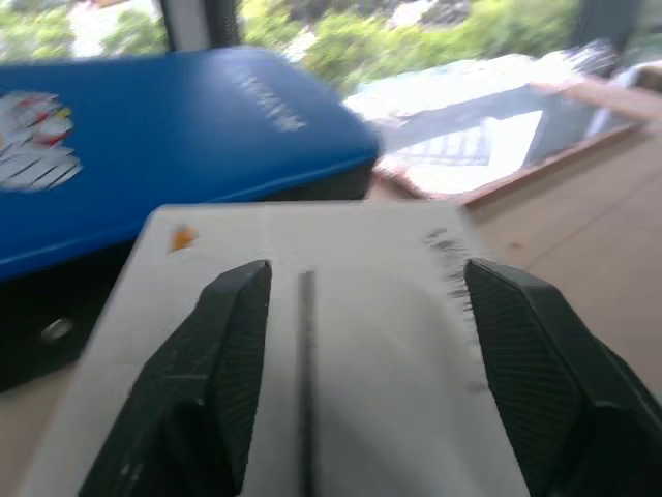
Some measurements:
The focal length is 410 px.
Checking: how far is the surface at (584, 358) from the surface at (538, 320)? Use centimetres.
about 0.9 centimeters
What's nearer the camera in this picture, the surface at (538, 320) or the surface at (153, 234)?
the surface at (538, 320)
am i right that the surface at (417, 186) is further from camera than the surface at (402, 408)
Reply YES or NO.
YES
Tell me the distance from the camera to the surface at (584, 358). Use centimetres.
about 6.2 centimeters
